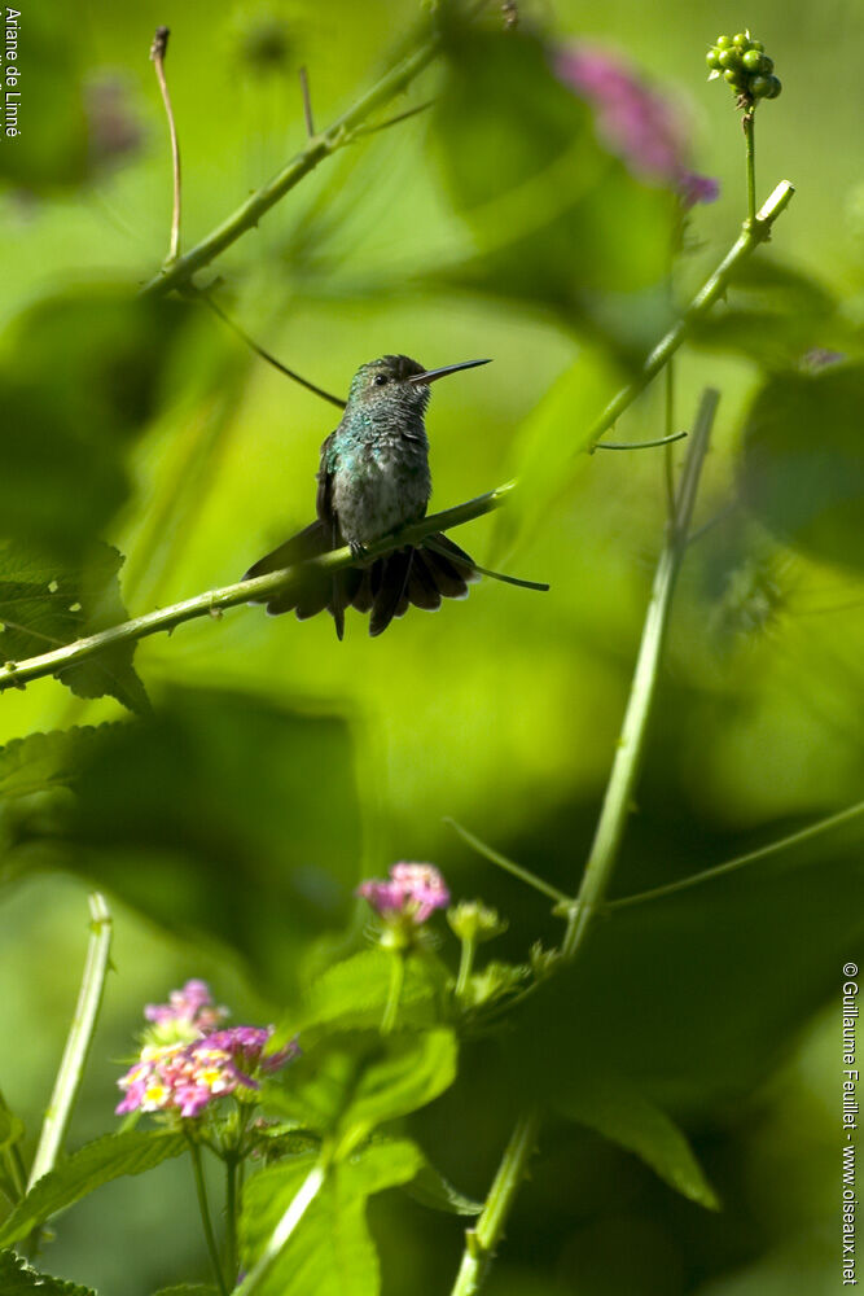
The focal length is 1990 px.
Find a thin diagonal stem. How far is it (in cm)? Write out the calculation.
Location: (294, 173)
Edge pixels: (144, 294), (439, 40)
Size in the image = √((439 - 144)² + (294 - 40)²) = 389 px
Real size ≈ 9.7 cm
Distance from the camera = focal length × real size / size in the image = 1990 × 9.7 / 389 = 49.6 cm
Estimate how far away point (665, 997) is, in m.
0.291
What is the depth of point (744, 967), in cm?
29.2
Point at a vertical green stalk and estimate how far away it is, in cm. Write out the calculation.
Location: (639, 691)
Edge pixels: (573, 955), (713, 392)
Size in the image = √((713 - 573)² + (955 - 392)²) = 580 px
Real size ≈ 14.2 cm
Distance from the camera = focal length × real size / size in the image = 1990 × 14.2 / 580 = 48.7 cm
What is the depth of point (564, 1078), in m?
0.292
